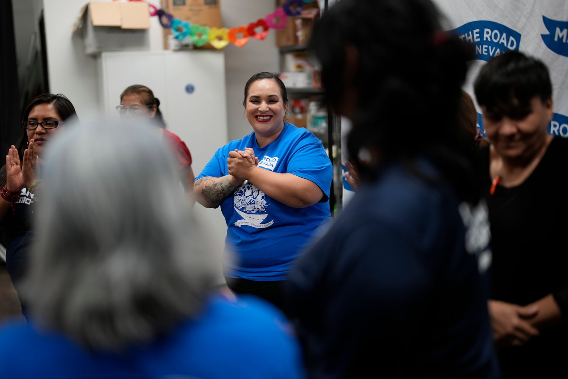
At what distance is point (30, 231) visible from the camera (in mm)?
1981

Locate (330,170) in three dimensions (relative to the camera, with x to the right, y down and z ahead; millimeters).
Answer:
(197, -82, 2199)

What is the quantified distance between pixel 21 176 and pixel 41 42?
380cm

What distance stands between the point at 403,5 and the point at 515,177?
685 mm

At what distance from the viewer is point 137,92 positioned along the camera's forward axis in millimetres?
3252

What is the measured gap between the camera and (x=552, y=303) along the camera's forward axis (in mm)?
1153

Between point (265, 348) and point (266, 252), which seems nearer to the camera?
point (265, 348)

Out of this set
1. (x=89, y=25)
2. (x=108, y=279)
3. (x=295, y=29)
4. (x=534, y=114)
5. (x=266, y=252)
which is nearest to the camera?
(x=108, y=279)

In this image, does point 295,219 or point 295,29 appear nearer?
point 295,219

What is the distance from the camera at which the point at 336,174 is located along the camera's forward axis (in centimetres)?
464

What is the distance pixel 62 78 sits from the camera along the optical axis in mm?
4631

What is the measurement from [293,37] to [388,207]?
4.70 metres

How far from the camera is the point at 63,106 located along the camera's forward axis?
6.94 ft

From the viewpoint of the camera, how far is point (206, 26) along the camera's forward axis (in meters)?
4.67

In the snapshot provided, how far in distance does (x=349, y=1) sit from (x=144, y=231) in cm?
45

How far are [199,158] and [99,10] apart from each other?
146cm

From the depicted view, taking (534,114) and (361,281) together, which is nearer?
(361,281)

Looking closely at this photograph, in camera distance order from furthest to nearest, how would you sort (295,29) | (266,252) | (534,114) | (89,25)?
1. (295,29)
2. (89,25)
3. (266,252)
4. (534,114)

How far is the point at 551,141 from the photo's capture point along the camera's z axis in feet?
4.00

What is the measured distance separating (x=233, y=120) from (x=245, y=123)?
0.40 ft

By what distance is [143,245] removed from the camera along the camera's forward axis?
628 mm

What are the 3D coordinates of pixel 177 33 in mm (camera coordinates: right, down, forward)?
(-931, -1363, 4515)

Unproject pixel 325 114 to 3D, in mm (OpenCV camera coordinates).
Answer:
(366, -661, 4582)
